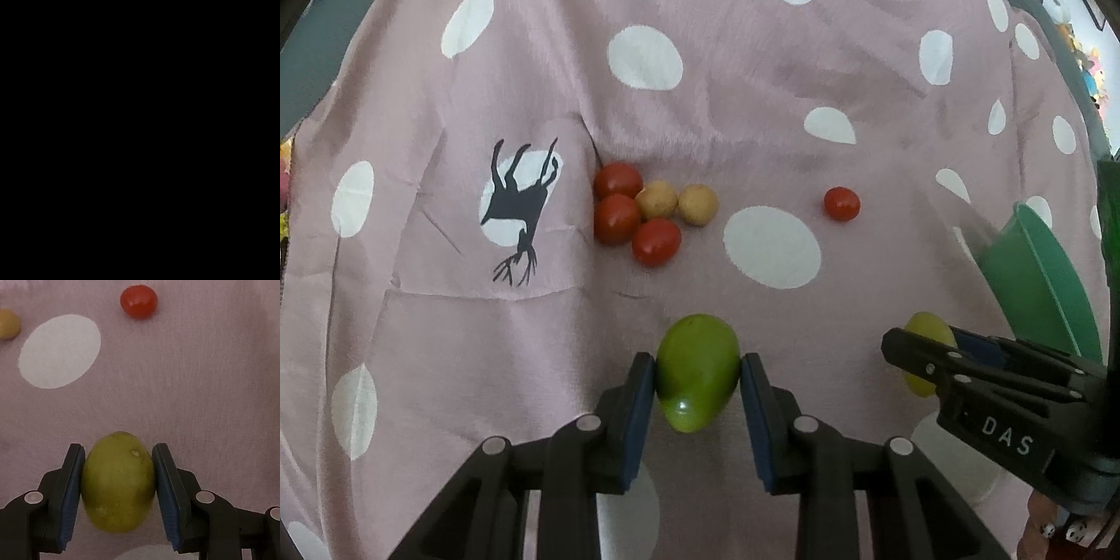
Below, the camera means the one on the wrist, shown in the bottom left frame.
<question>Which is closest to the camera between the duller yellow-green fruit @ (119, 481) and the pink spotted cloth @ (160, 371)?</question>
<answer>The duller yellow-green fruit.</answer>
<question>Looking at the lone red tomato @ (138, 301), how wide is it?</question>
<answer>29 millimetres.</answer>
